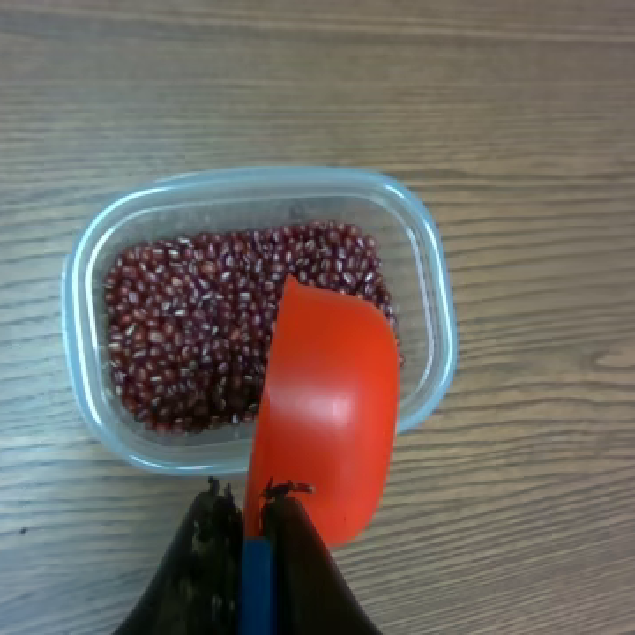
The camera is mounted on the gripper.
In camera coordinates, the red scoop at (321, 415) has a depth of 11.3 centimetres.
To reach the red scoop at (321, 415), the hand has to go right.
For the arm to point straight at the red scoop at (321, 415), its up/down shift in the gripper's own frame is 0.6 centimetres up.
